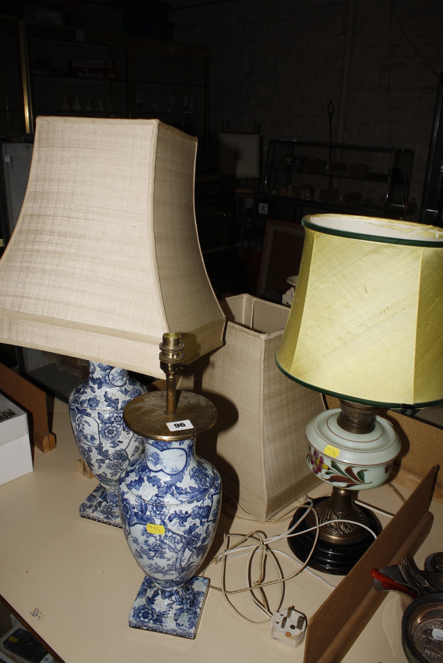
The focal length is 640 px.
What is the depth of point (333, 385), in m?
0.892
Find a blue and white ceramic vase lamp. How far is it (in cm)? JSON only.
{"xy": [169, 502], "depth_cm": 89.6}
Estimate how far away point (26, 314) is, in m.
0.980
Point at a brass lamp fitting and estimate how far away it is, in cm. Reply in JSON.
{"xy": [172, 366], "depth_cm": 86.9}
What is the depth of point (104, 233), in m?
0.946
